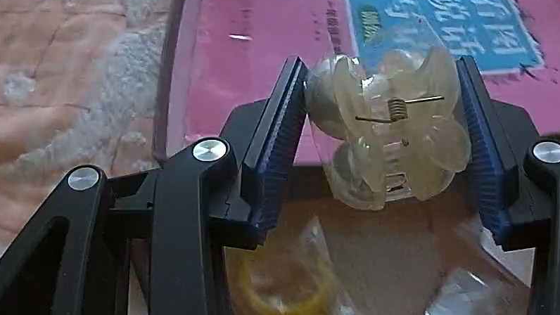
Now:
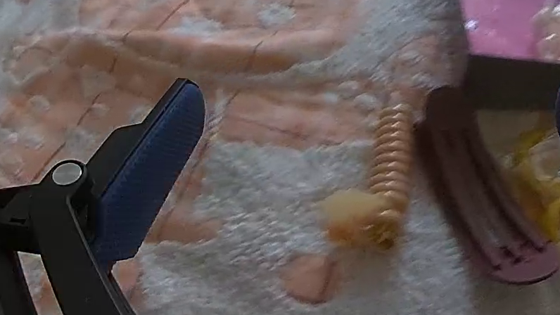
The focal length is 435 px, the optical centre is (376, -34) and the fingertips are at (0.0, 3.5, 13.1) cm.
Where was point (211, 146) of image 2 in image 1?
out of view
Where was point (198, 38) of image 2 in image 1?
out of view
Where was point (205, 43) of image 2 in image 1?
out of view
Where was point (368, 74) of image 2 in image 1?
[90, 161]
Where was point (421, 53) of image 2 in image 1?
[145, 133]
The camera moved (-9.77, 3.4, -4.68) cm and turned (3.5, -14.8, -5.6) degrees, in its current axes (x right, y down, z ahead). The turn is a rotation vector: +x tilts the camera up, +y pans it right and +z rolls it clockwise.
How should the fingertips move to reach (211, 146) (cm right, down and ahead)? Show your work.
Same point in image 1: out of view, so can't triangulate
Depth ≈ 18.2 cm
Right of the camera ≈ -7.8 cm
Down from the camera ≈ 8.5 cm
Offset = (right, down, depth) - fingertips = (-7.8, 8.5, 18.2) - (0.0, 3.5, 13.1) = (-7.8, 5.0, 5.1) cm
Between the fingers? no
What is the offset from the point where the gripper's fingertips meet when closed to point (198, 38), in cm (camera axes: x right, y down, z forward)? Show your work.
Same point in image 1: out of view, so can't triangulate
Depth ≈ 22.7 cm
Right of the camera ≈ -10.0 cm
Down from the camera ≈ 4.0 cm
Offset = (right, down, depth) - fingertips = (-10.0, 4.0, 22.7) - (0.0, 3.5, 13.1) = (-10.0, 0.5, 9.6) cm
Between the fingers? no
